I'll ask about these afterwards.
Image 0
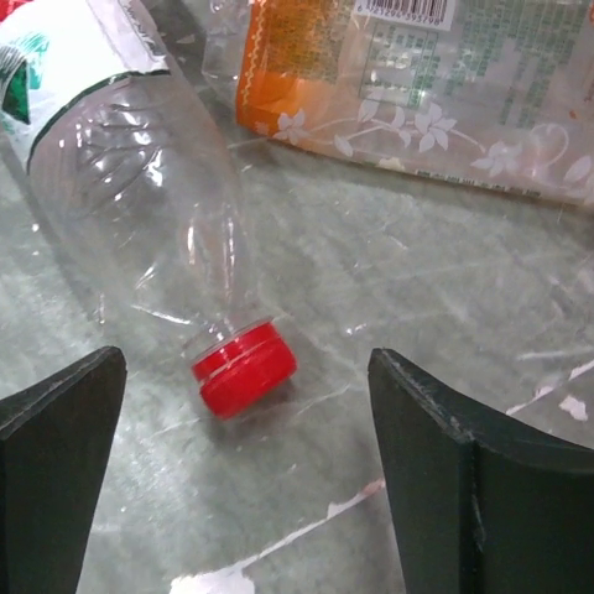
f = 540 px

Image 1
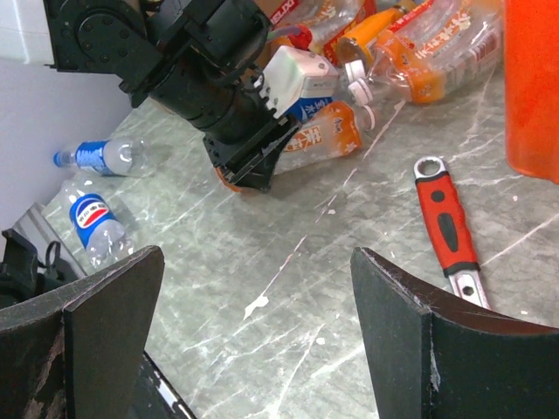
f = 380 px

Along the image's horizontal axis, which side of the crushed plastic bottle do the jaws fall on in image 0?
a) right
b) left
a
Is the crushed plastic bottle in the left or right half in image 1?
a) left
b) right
b
